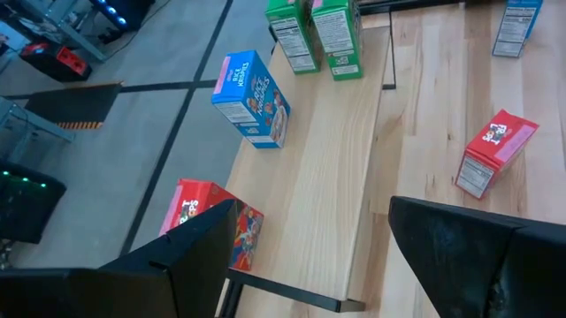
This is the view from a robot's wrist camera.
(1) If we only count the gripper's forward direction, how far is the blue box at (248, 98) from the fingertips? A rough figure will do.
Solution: 9 in.
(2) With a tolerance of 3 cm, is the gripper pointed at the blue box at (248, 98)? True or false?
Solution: False.
